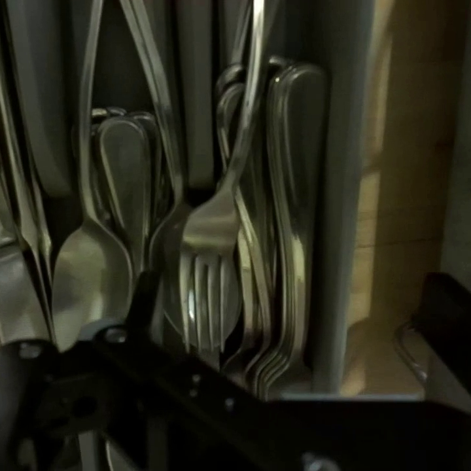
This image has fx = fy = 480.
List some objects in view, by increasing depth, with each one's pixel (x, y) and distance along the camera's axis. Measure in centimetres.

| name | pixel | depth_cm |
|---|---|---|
| silver spoon | [125, 147] | 20.1 |
| silver spoon | [93, 278] | 20.8 |
| silver fork | [210, 233] | 20.8 |
| silver spoon | [164, 247] | 21.2 |

